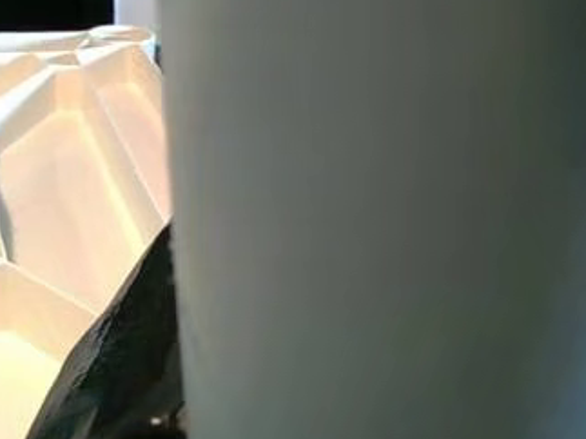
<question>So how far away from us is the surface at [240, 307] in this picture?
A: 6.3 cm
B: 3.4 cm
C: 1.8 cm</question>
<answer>A</answer>
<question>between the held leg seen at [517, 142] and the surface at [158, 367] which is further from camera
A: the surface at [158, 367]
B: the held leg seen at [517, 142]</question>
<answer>A</answer>
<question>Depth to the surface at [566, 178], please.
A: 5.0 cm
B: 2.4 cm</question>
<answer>A</answer>
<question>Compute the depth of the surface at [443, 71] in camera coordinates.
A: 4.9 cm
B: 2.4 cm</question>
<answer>A</answer>
